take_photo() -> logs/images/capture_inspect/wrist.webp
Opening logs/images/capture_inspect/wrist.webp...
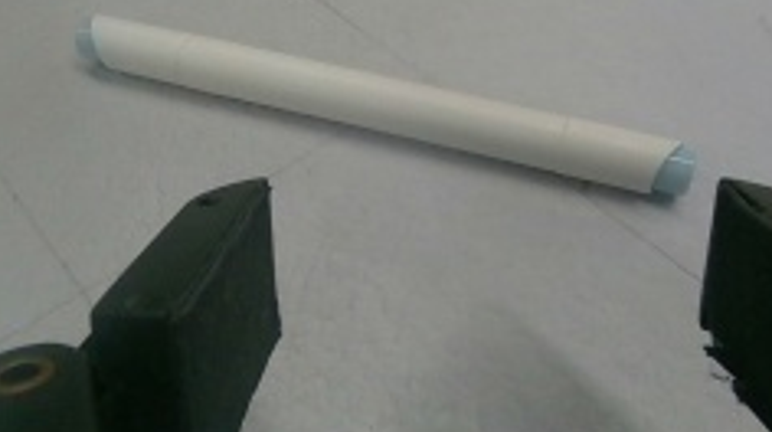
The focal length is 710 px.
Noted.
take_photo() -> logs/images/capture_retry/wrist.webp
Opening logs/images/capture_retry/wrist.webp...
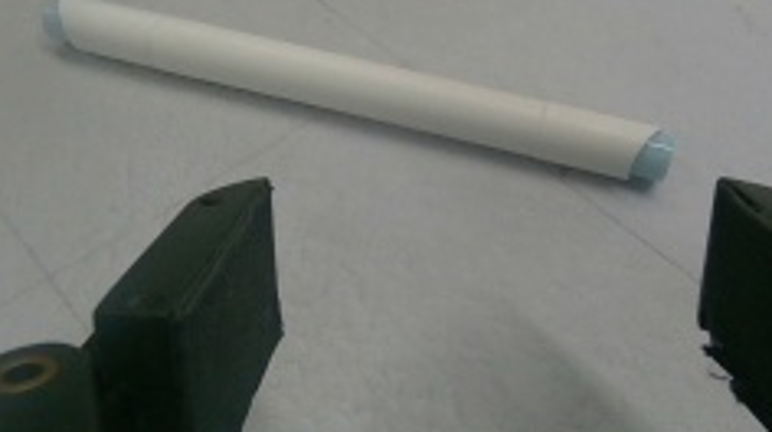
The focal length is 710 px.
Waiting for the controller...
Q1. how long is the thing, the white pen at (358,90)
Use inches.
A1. approximately 5.7 in

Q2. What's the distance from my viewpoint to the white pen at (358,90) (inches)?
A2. approximately 6.3 in

